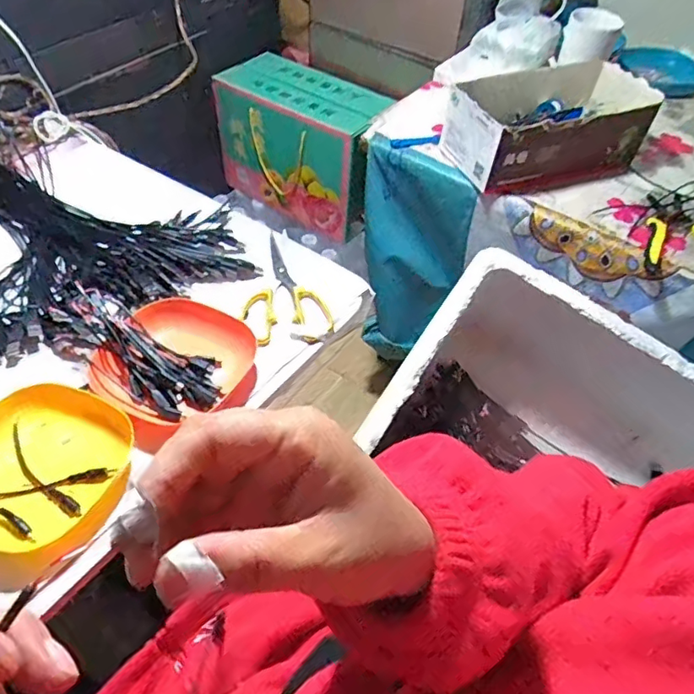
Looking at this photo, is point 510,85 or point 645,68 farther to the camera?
point 645,68

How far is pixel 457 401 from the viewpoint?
2.487 feet

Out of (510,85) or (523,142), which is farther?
(510,85)

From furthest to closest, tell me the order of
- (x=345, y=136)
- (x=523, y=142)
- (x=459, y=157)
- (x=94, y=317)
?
(x=345, y=136) → (x=459, y=157) → (x=523, y=142) → (x=94, y=317)

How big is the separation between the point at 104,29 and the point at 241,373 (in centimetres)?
67.0

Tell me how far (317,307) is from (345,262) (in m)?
0.537

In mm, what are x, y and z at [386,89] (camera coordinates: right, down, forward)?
(71, -462, 1005)

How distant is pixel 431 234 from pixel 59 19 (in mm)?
633

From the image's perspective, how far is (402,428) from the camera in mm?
718

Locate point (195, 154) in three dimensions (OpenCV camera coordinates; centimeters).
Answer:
(-30.1, -38.3, 111.2)

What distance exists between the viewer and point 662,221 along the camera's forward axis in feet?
2.301

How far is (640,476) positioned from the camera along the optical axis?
2.592 feet

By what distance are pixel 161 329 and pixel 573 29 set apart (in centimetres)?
74.7

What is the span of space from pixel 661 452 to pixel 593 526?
1.689ft

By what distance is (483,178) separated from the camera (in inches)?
28.62

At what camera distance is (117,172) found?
2.562ft

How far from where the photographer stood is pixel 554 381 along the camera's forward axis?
78.2cm

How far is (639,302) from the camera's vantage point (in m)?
0.719

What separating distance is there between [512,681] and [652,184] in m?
0.700

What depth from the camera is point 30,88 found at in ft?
2.510

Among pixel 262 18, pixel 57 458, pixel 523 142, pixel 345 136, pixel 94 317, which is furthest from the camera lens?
pixel 262 18

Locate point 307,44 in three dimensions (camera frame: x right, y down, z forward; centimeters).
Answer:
(-7.7, -59.3, 109.7)

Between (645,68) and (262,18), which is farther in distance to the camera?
(262,18)
